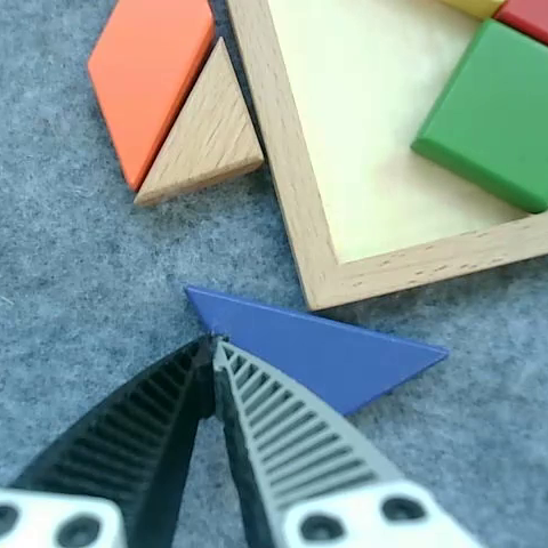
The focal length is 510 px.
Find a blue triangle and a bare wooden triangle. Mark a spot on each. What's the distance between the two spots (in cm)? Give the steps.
Blue triangle: at (349, 364), depth: about 12.0 cm
Bare wooden triangle: at (212, 145), depth: about 12.7 cm
Difference across the image: about 6.2 cm
Depth difference = 12.7 - 12.0 = 0.7 cm
Distance = sqrt(difference across the image^2 + depth difference^2) = sqrt(6.2^2 + 0.7^2) = 6.2 cm
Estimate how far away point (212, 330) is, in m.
0.123
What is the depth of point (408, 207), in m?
0.130
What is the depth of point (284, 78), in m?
0.129
